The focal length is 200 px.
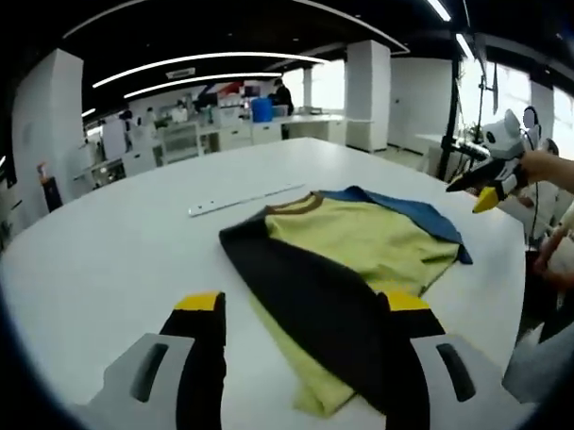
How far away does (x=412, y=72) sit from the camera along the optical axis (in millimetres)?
3123

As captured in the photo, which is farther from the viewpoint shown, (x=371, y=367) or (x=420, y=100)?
(x=420, y=100)

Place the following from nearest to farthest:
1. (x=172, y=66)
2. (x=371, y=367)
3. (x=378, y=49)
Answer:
(x=371, y=367)
(x=378, y=49)
(x=172, y=66)

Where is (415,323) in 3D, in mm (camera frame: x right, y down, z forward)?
(58, 51, 67)

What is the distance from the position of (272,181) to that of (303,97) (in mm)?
6106

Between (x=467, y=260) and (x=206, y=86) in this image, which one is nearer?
(x=467, y=260)

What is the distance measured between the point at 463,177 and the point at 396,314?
36.6 cm

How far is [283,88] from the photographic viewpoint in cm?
393.9

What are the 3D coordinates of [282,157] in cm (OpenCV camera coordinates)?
(-1.8, -22.8, 76.8)

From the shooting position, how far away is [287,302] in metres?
0.21

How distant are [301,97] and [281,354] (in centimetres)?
655.9

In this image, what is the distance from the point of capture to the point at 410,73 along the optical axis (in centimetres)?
317.4

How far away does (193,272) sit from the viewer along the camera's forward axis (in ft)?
0.88

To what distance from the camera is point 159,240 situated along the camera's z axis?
13.10 inches

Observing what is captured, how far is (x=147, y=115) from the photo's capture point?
14.834 feet

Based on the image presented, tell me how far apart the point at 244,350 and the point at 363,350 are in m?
0.12

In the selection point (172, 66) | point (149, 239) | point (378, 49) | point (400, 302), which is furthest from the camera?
point (172, 66)

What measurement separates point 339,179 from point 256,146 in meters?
0.56

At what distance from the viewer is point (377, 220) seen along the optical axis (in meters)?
0.35

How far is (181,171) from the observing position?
699 millimetres

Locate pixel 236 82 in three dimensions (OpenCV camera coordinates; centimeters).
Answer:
(-166.0, -410.5, 512.6)

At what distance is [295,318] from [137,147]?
7.730ft

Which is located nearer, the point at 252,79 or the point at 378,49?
the point at 378,49
